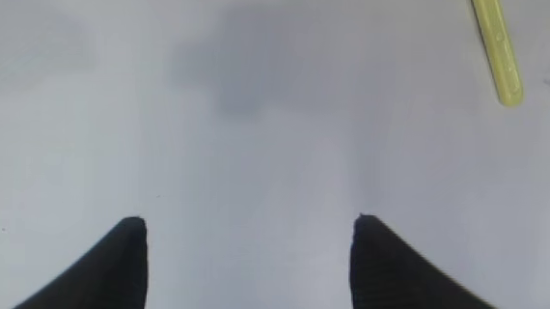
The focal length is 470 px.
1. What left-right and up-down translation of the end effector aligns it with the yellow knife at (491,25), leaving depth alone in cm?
right by 15 centimetres and up by 2 centimetres
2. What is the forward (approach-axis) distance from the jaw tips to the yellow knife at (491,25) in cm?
about 19 centimetres
